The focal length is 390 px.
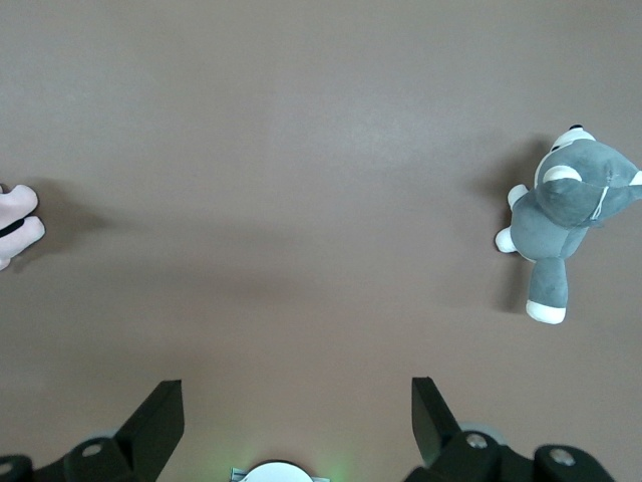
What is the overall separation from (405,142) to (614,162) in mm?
274

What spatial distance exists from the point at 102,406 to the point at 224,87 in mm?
596

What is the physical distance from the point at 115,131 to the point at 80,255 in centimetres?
21.6

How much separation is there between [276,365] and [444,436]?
60.2 centimetres

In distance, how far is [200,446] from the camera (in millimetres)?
711

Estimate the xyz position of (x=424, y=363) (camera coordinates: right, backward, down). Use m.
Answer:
(0.178, -0.681, 0.212)

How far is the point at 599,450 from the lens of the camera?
71.1 centimetres

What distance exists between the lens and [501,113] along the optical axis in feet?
1.986

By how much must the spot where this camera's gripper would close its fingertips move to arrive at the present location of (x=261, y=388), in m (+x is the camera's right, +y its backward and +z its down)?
(-0.100, -0.526, 0.199)

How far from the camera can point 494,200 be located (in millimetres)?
630

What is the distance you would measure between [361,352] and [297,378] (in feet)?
0.401

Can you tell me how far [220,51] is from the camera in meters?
0.588

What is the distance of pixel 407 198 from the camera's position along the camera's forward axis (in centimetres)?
63.0

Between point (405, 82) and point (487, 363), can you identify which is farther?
point (487, 363)

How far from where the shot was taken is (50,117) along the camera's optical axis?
604 millimetres

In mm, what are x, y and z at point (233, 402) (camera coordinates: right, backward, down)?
(-162, -694, 286)

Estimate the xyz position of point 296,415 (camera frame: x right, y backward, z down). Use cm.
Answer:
(-4.9, -69.9, 31.2)

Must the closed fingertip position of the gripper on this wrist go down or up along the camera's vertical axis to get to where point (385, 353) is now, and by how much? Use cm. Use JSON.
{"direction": "down", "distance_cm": 13.5}

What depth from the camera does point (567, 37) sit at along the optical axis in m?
0.586

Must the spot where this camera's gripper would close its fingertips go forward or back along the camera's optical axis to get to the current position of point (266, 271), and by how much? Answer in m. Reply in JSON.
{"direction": "forward", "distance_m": 0.487}

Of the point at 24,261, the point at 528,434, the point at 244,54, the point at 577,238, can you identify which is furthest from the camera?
the point at 528,434

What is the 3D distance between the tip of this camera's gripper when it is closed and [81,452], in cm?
8.2

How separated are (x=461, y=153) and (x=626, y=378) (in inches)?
19.85

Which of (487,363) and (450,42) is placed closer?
(450,42)

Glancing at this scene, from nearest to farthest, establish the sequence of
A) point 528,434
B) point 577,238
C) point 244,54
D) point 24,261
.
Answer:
1. point 577,238
2. point 244,54
3. point 24,261
4. point 528,434

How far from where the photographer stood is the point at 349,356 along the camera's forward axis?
2.227 ft

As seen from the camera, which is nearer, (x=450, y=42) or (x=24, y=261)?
(x=450, y=42)
